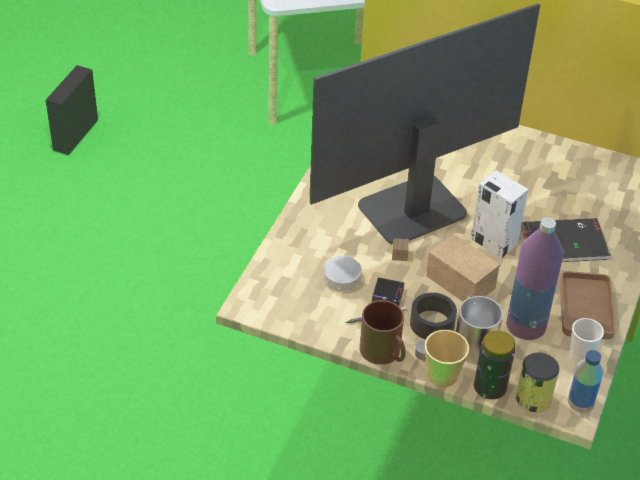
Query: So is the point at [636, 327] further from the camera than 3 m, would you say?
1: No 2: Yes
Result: 2: Yes
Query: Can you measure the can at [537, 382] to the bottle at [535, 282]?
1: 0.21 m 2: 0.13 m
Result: 1: 0.21 m
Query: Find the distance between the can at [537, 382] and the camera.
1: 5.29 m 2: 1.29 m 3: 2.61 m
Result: 3: 2.61 m
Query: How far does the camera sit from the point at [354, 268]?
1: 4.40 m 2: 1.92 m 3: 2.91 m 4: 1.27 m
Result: 3: 2.91 m
